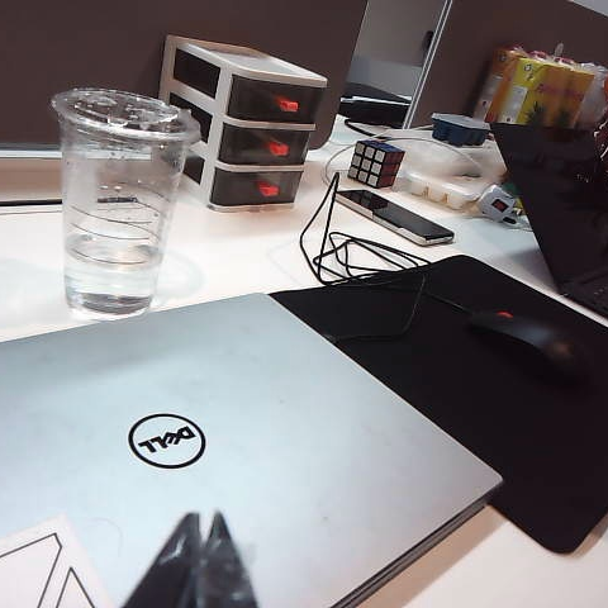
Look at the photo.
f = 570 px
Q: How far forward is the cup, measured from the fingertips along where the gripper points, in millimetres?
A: 288 mm
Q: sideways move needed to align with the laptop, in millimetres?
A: 78 mm to the left
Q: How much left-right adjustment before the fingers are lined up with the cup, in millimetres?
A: 83 mm to the left
